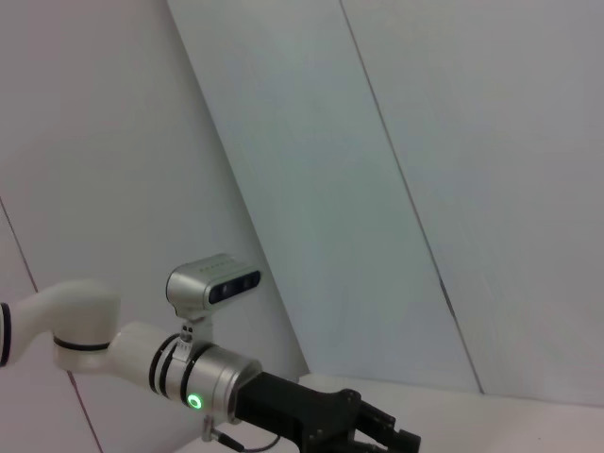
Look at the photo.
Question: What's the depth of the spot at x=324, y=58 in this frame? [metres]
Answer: 0.760 m

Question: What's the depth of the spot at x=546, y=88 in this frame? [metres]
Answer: 0.541 m

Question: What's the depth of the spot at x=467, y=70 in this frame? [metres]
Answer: 0.599 m

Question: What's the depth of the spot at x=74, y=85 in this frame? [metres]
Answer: 0.975 m

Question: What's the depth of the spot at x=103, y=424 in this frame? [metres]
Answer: 0.946 m

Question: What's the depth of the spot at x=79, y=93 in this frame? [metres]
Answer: 0.978 m

